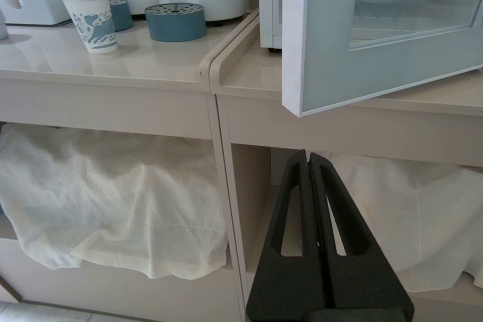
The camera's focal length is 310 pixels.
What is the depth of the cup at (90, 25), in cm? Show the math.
Actual size ~ 6.1 cm
Edge pixels: (75, 28), (112, 21)
Apparent size = sqrt((112 - 75)**2 + (28 - 21)**2) = 38 px
Depth = focal length * actual size / apparent size = 310 * 6.1 / 38 = 49.8 cm
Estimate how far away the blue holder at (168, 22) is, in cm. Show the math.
Actual size ~ 11.1 cm
Edge pixels: (148, 25), (204, 19)
Apparent size = sqrt((204 - 148)**2 + (25 - 19)**2) = 56 px
Depth = focal length * actual size / apparent size = 310 * 11.1 / 56 = 61.4 cm
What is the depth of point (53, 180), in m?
0.827
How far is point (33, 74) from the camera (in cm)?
50.4
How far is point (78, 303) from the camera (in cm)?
105.9
